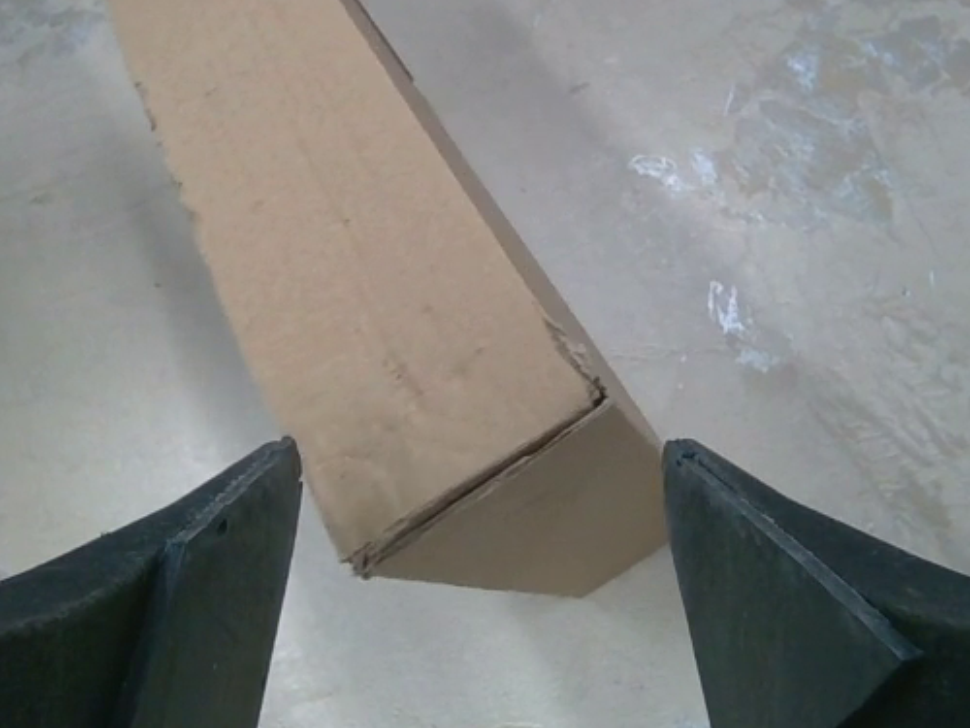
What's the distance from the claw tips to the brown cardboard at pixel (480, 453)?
14 mm.

